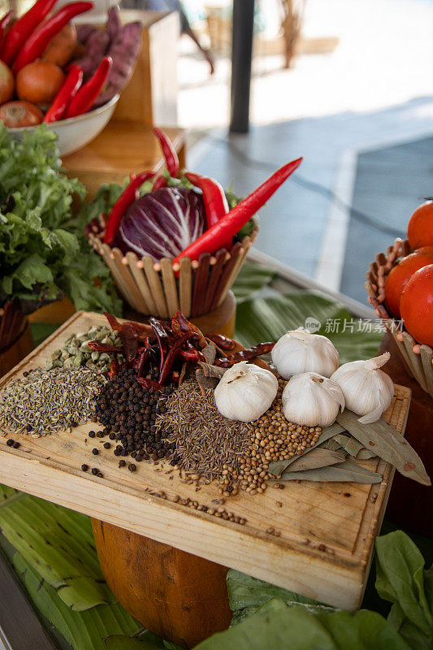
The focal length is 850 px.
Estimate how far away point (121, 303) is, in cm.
111.9
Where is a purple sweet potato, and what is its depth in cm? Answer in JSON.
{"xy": [122, 61], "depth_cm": 122.3}
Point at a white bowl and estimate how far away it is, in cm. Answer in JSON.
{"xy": [77, 127], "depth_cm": 118.2}
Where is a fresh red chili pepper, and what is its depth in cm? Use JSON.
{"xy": [238, 216], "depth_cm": 101.8}
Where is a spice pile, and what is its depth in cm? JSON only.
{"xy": [84, 352], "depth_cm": 93.5}
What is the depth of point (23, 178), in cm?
108.6
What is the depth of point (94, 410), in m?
0.876
